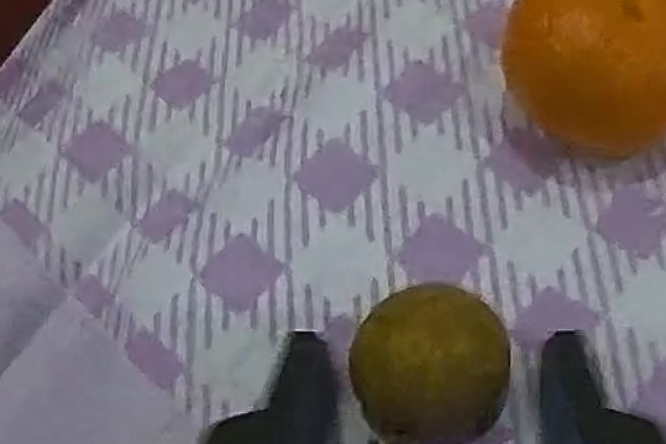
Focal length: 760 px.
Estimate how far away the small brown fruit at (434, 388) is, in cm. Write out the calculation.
True size ~ 2.4 cm
Edge pixels: (361, 410), (511, 367)
Size in pixels = sqrt((511 - 361)**2 + (410 - 367)**2) = 156 px
Depth = focal length * true size / size in pixels = 760 * 2.4 / 156 = 11.7 cm
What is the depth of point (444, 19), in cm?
17.3
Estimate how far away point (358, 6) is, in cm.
17.8
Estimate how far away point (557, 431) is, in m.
0.099
